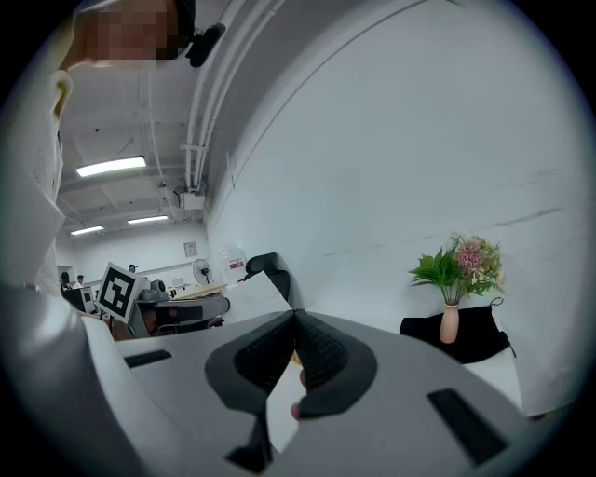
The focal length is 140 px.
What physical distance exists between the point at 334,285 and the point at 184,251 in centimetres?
562.7

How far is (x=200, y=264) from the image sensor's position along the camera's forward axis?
3.549m

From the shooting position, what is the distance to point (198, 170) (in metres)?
1.947

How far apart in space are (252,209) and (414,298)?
54.93 inches

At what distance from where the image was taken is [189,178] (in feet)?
6.738

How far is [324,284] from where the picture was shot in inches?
30.24

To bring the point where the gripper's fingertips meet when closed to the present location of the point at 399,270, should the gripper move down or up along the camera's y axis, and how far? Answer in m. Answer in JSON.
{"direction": "down", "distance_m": 0.063}

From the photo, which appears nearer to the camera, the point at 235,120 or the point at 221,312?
the point at 221,312

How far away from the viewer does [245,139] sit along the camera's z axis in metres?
1.318

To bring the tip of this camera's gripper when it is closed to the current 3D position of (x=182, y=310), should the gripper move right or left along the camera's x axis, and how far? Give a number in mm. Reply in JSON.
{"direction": "left", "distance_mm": 143}

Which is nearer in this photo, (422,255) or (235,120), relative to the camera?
(422,255)

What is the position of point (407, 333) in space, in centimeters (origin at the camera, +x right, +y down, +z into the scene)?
(37.4, 31.7, 35.7)

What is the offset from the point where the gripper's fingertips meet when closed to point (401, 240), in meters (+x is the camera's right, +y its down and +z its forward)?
(0.389, -0.051, 0.344)

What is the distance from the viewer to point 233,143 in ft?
5.305

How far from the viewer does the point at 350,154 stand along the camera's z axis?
21.66 inches

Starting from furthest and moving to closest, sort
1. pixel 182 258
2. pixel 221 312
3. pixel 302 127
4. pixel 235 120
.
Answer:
pixel 182 258, pixel 235 120, pixel 302 127, pixel 221 312

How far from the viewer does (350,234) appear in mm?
615

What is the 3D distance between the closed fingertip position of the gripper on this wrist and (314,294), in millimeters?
794

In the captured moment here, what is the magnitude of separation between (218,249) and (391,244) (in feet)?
11.528

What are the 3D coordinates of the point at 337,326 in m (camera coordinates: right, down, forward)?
(0.025, 0.055, 0.080)

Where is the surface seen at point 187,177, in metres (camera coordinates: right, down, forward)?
(-1.964, -1.118, 2.005)

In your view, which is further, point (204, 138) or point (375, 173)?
point (204, 138)

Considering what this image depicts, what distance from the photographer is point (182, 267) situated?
418.5 centimetres

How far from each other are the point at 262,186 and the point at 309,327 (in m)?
1.238

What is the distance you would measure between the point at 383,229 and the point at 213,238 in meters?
3.967

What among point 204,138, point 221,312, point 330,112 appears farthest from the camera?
point 204,138

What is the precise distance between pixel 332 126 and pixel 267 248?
1006 millimetres
